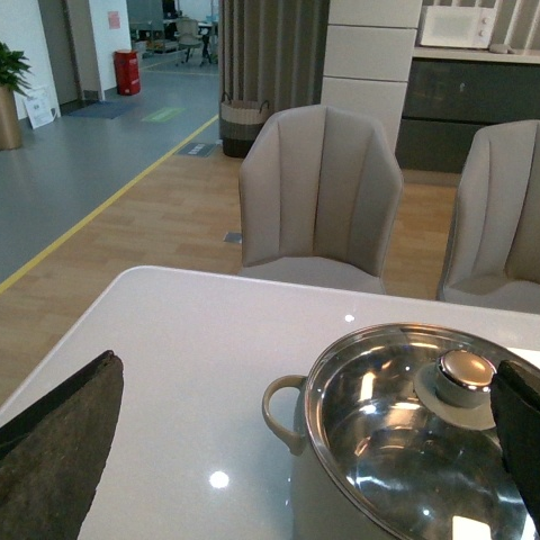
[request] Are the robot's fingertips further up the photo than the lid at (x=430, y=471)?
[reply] yes
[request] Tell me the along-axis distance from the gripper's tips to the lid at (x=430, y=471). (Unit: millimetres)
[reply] 204 millimetres
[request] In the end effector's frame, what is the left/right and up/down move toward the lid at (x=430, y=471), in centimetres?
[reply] 15 centimetres to the right, 31 centimetres down
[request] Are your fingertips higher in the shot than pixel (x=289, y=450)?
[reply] yes
